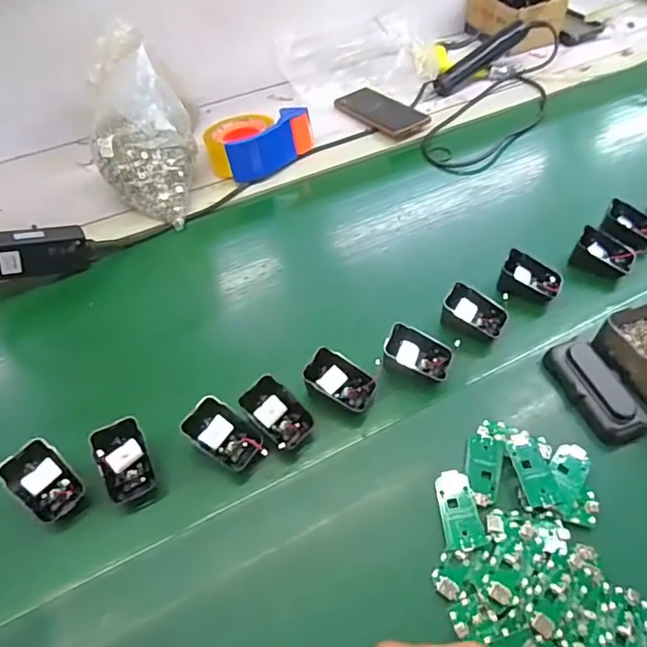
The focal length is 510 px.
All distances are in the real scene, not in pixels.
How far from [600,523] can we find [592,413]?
10.1 cm

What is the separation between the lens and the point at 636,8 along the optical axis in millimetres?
1060

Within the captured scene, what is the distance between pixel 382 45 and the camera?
951mm

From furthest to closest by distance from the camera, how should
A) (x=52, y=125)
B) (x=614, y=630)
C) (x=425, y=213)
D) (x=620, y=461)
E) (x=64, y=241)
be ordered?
(x=52, y=125) > (x=425, y=213) > (x=64, y=241) > (x=620, y=461) > (x=614, y=630)

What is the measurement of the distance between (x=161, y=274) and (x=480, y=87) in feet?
2.110

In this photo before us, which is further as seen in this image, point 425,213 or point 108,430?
point 425,213

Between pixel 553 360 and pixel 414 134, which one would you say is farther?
pixel 414 134

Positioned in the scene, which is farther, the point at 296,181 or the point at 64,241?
the point at 296,181

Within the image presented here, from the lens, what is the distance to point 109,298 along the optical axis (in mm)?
657

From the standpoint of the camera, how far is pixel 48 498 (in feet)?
1.499

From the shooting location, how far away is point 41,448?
471 mm

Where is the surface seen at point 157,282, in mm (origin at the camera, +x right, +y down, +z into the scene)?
(-221, -55, 687)

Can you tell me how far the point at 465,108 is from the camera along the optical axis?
0.833 m

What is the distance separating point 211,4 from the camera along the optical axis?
3.067ft

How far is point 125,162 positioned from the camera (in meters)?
0.661

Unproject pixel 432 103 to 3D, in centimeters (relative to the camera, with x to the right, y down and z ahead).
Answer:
(18.9, -38.1, 87.2)

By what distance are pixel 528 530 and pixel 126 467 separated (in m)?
0.351

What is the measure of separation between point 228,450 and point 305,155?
48.2cm

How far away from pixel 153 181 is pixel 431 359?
0.430 metres

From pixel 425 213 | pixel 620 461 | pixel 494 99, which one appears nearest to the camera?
pixel 620 461

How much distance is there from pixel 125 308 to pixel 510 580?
528mm

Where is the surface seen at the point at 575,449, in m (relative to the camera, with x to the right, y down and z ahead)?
(0.226, 0.112, 0.456)

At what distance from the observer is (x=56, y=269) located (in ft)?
2.072
